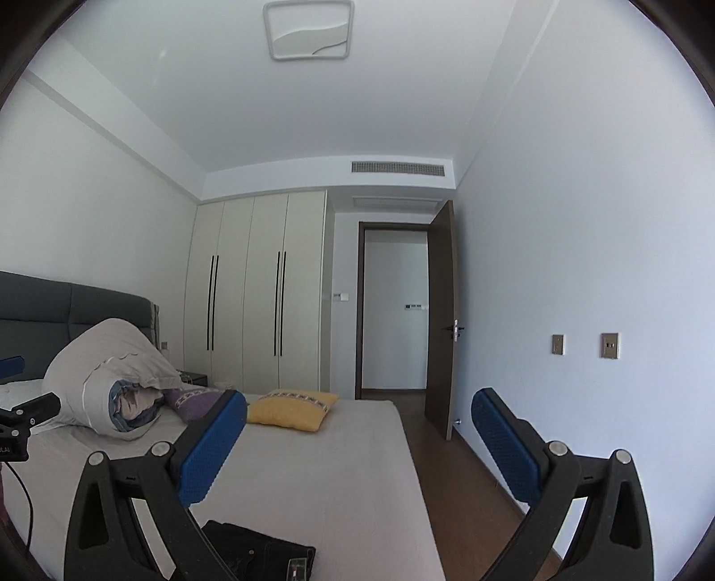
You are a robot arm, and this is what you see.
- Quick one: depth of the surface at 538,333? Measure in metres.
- It's about 1.36 m away.
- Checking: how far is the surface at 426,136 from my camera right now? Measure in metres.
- Somewhere near 2.34 m.
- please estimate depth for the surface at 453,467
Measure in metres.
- It's roughly 1.90 m from the lens.
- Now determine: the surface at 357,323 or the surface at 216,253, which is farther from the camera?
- The surface at 357,323 is further away.
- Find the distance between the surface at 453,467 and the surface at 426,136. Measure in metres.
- Around 3.09 m.
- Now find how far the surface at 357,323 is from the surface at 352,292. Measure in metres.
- I'd say 0.39 m.
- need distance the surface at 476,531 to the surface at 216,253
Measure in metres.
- Roughly 3.28 m.
